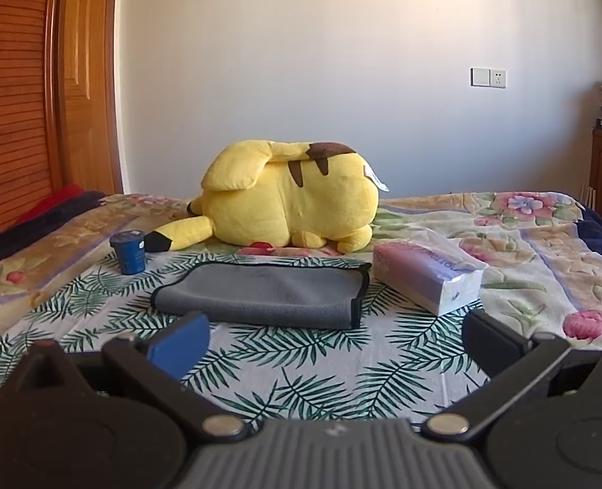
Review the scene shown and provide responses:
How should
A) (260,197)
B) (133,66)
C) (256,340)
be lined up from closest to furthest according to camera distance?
(256,340), (260,197), (133,66)

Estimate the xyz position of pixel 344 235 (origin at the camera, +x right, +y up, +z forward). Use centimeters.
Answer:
(8.8, 1.8, 78.1)

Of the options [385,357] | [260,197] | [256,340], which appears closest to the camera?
[385,357]

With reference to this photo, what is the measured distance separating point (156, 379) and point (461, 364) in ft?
1.277

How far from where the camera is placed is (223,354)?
0.427 meters

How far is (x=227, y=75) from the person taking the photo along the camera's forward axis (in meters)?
1.707

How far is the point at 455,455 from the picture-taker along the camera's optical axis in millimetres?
48

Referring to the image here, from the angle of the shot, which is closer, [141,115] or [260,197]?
[260,197]

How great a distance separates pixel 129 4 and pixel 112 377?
2.255 meters

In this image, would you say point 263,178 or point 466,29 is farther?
point 466,29

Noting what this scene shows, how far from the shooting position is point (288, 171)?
79.1 cm

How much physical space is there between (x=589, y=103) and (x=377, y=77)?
1.060 meters

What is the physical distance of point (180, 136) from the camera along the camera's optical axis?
1.874 m

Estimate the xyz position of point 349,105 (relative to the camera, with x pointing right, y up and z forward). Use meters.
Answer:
(0.213, 0.632, 1.649)

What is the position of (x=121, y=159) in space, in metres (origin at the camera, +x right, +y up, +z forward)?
(-1.012, 0.455, 1.943)

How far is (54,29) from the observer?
800mm

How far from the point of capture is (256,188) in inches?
30.31

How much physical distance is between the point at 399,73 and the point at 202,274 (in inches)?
53.94

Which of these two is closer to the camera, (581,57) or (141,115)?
(581,57)

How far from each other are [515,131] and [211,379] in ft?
5.555

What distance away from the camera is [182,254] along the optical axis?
73.2cm

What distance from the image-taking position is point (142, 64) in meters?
1.764

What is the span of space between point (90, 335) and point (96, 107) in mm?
1696
